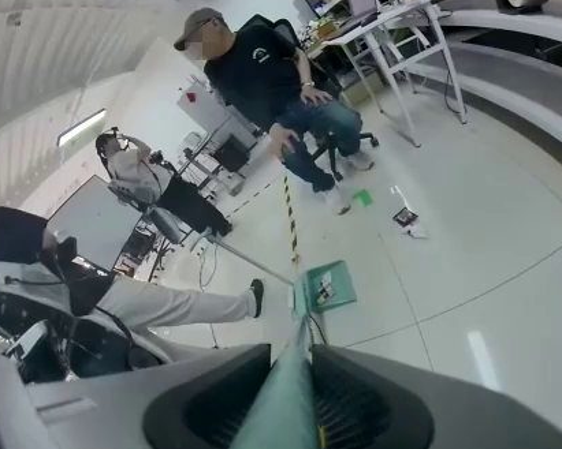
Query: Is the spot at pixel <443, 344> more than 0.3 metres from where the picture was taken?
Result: yes
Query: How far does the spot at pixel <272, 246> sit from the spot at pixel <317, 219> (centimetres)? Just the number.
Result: 41.4
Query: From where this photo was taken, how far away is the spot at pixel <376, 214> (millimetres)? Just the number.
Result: 1072
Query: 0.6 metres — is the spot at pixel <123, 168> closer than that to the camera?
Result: no
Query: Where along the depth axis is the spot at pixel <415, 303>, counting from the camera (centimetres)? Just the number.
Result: 68.3
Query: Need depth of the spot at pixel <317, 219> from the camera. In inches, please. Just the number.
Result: 54.8
